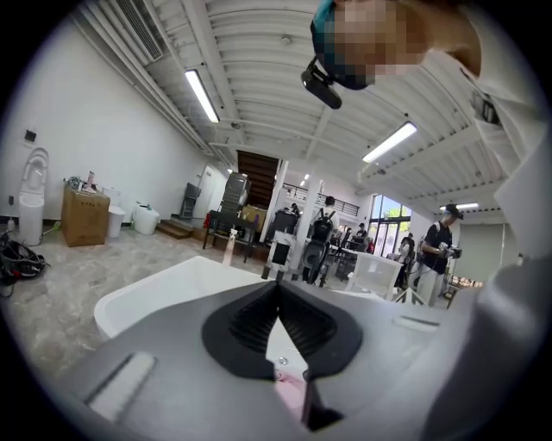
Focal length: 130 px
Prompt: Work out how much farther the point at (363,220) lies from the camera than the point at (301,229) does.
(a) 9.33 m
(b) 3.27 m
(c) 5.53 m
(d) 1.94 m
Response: d

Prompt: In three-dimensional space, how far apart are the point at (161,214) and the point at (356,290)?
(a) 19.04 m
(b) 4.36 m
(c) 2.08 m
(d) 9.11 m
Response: b

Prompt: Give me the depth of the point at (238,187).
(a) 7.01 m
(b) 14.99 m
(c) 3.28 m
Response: c

